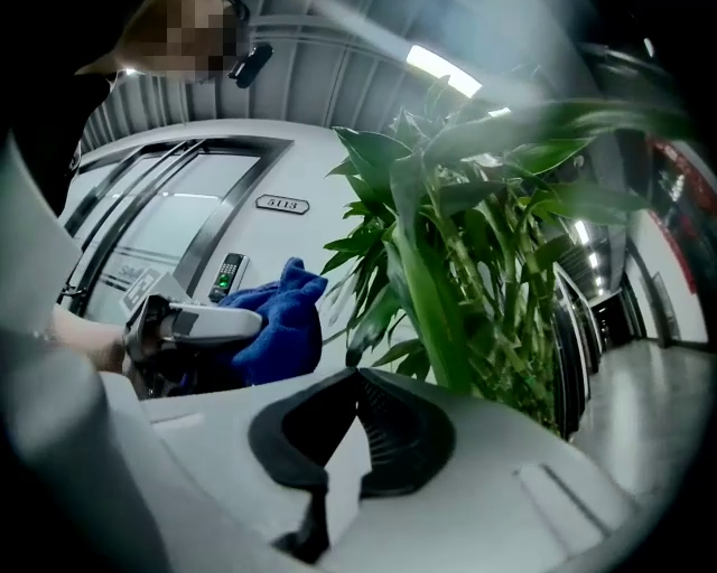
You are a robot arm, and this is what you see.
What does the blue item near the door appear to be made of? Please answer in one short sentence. It appears to be made of a soft, fluffy fabric.
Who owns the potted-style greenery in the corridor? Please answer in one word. Unknown
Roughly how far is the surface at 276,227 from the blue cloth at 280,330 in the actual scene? The surface at 276,227 and the blue cloth at 280,330 sit about 27.3 in from each other.
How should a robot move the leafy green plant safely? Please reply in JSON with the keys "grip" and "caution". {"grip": "hold it from its base or container rather than by the foliage", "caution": "move slowly and avoid bending the stems or tearing the leaves"}
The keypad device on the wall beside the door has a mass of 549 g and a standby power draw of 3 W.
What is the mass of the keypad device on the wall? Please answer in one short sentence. The keypad device has a mass of 549 g.
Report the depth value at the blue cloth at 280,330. Judging by eye, the blue cloth at 280,330 is 4.5 in from the camera.
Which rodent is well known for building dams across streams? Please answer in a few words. The beaver
